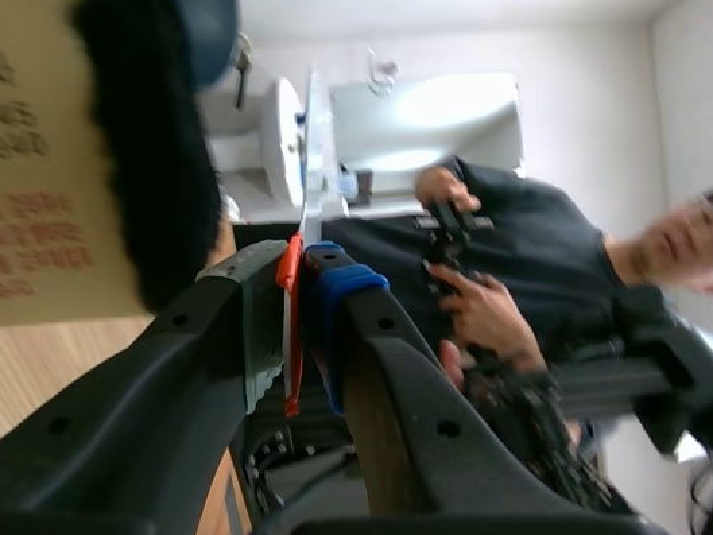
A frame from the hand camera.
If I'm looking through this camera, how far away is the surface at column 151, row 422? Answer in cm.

7.0 cm

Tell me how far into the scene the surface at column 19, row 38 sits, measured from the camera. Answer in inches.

4.5 in

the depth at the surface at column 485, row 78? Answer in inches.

97.9 in

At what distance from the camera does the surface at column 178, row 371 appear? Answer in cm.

7.6 cm

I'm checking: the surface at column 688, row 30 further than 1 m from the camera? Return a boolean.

true

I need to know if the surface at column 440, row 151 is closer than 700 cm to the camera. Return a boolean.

true

